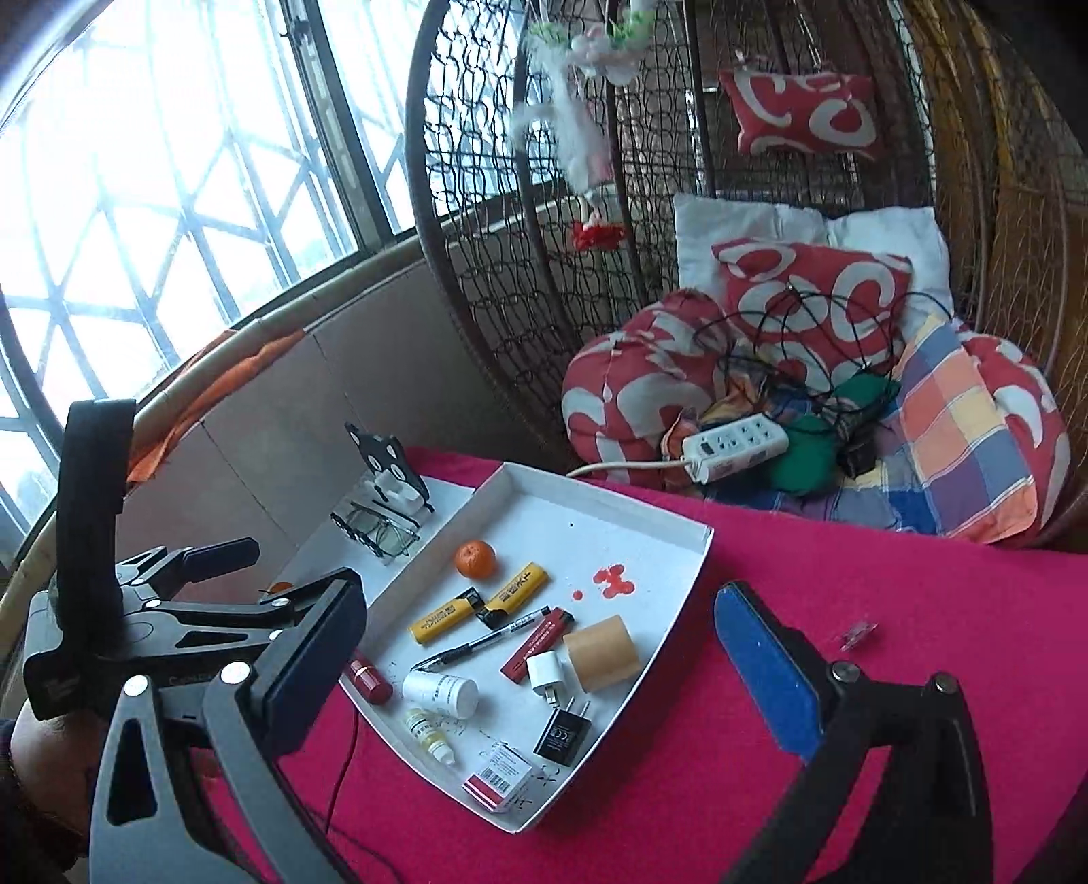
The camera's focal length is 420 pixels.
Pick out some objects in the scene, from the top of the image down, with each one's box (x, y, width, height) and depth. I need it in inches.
white power strip: [683, 414, 106, 70]; 17.2 in
white cardboard tray: [283, 464, 430, 369]; 16.3 in
eyeglasses: [330, 500, 90, 58]; 20.2 in
orange fruit: [454, 540, 42, 40]; 16.2 in
yellow highlighter: [476, 562, 73, 67]; 15.4 in
yellow highlighter: [409, 588, 76, 57]; 15.2 in
black pen: [411, 606, 140, 65]; 14.0 in
brown tape roll: [564, 615, 77, 77]; 11.5 in
white power adapter: [527, 651, 38, 57]; 12.1 in
white plastic bottle: [401, 671, 78, 48]; 11.7 in
black power adapter: [534, 698, 58, 69]; 10.6 in
white plastic bottle: [404, 708, 52, 58]; 11.6 in
small white box: [462, 743, 73, 70]; 9.5 in

